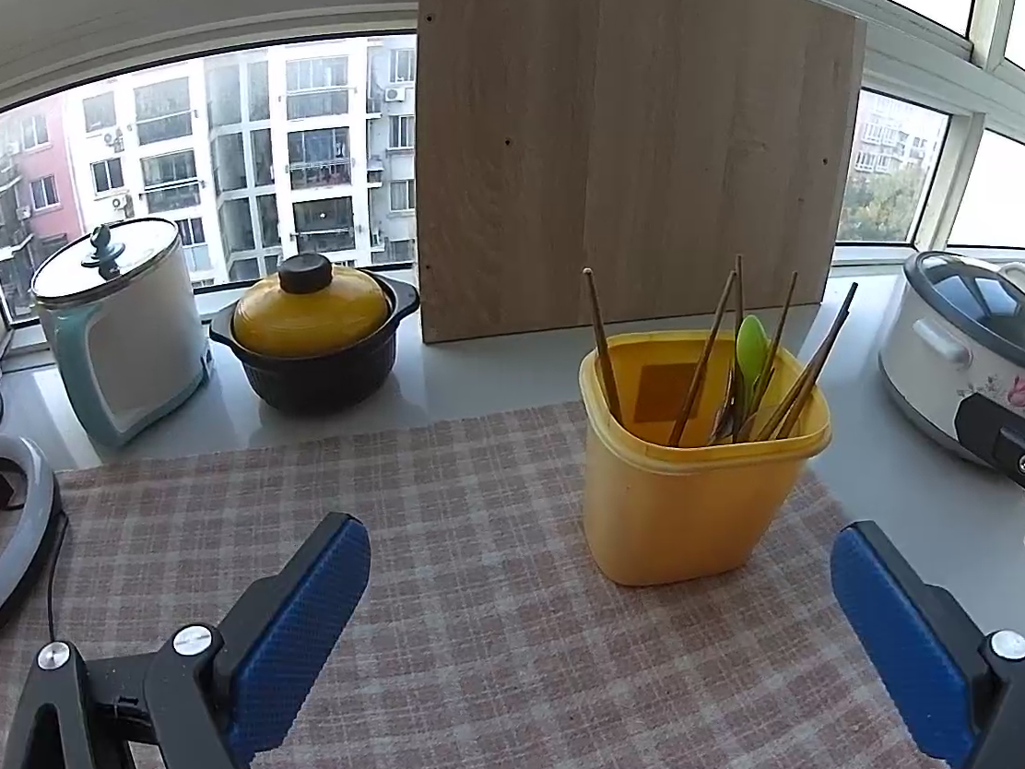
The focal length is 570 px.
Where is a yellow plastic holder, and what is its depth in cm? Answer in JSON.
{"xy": [665, 514], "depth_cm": 31.0}
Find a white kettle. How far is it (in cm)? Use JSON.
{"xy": [118, 310], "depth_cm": 34.4}
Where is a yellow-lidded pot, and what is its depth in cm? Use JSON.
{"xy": [317, 306], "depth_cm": 43.7}
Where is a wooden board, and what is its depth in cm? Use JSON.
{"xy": [635, 118], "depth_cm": 54.9}
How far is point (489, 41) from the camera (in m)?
0.459
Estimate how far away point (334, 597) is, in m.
0.095
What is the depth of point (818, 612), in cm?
35.8
